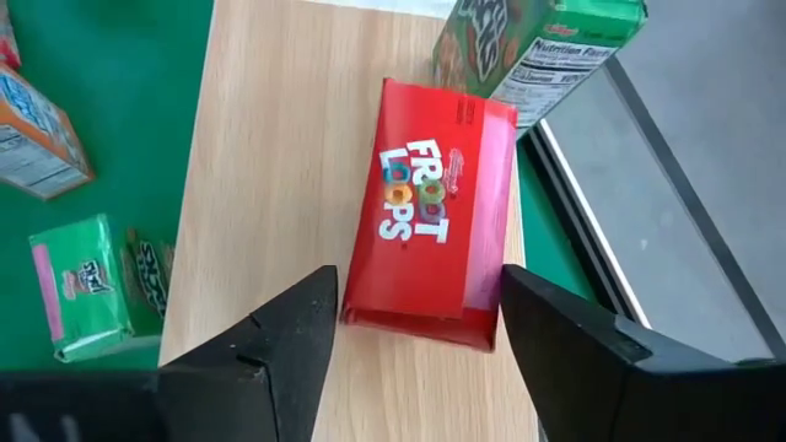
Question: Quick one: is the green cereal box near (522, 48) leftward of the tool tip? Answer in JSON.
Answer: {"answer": false}

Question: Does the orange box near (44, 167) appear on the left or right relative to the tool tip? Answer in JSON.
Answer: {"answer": "left"}

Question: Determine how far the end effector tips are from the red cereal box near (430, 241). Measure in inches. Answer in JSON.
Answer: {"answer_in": 0.5}

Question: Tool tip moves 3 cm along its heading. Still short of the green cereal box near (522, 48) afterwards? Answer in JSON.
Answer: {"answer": true}

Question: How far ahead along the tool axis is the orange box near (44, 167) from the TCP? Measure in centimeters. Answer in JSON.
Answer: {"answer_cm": 20.0}

